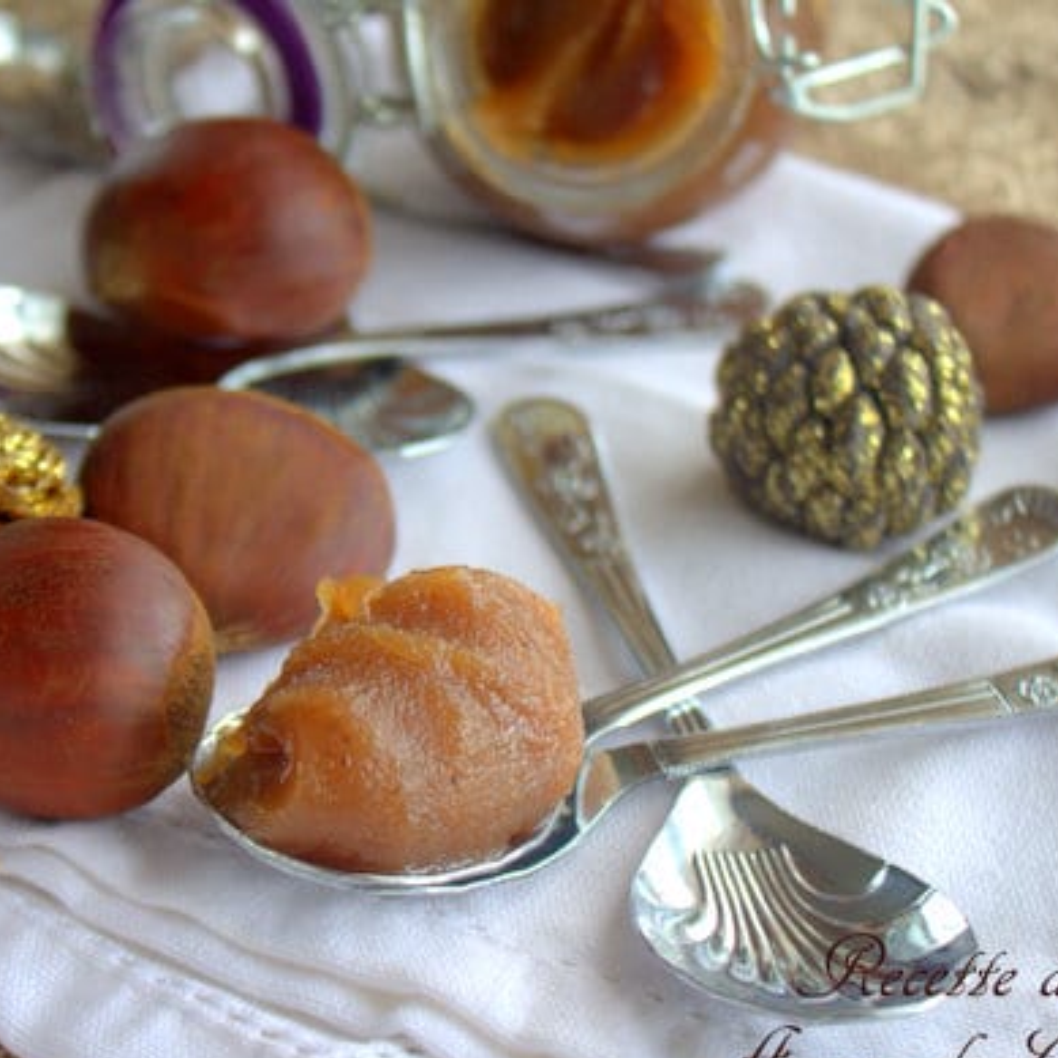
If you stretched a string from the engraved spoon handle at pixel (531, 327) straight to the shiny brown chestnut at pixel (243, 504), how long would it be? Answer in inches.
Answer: 3.1 inches
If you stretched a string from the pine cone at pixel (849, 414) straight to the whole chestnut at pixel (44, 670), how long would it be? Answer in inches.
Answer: 3.9 inches
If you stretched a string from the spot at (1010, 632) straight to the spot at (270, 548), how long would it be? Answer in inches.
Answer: 3.2 inches
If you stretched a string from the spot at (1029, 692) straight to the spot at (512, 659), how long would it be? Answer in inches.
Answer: 2.3 inches
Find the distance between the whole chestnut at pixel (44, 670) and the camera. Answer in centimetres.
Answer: 25.9 centimetres
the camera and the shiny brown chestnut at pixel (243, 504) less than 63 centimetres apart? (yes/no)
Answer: yes
